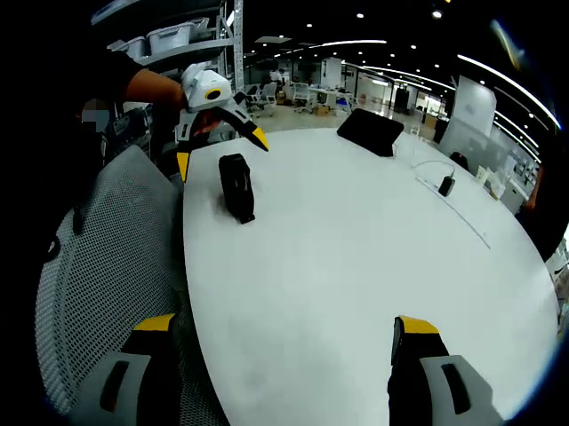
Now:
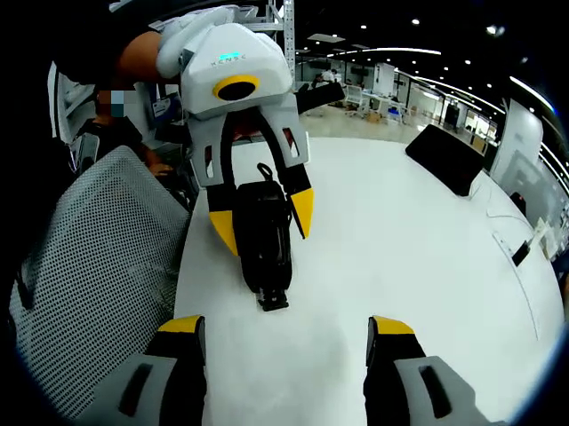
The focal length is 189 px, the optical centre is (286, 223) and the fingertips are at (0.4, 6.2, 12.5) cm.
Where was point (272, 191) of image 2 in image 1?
[240, 155]
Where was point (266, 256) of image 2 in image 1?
[239, 185]
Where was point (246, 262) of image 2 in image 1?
[226, 190]
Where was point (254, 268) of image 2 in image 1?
[234, 197]
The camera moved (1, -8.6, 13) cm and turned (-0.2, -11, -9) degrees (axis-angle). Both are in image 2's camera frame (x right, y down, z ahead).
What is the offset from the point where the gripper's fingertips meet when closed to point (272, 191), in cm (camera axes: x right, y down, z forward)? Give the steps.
In image 1: (240, 155)
Lens distortion: too large to triangulate
Depth ≈ 15.4 cm
Right of the camera = (x − centre x) × depth / focal length = (272 − 286) × 15.4 / 189 = -1.1 cm
Down from the camera = (y − centre y) × depth / focal length = (191 − 223) × 15.4 / 189 = -2.6 cm
From the fingertips = (right, down, depth) − fingertips = (-1.1, -2.6, 15.4) − (0.4, 6.2, 12.5) = (-1.5, -8.8, 2.9) cm
Would the fingertips close on that exact spot? no
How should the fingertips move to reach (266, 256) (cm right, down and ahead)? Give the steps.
In image 1: (239, 185)
Lens distortion: too large to triangulate
Depth ≈ 14.4 cm
Right of the camera = (x − centre x) × depth / focal length = (266 − 286) × 14.4 / 189 = -1.5 cm
Down from the camera = (y − centre y) × depth / focal length = (256 − 223) × 14.4 / 189 = 2.5 cm
From the fingertips = (right, down, depth) − fingertips = (-1.5, 2.5, 14.4) − (0.4, 6.2, 12.5) = (-1.9, -3.7, 1.9) cm
Would the fingertips close on that exact spot? no
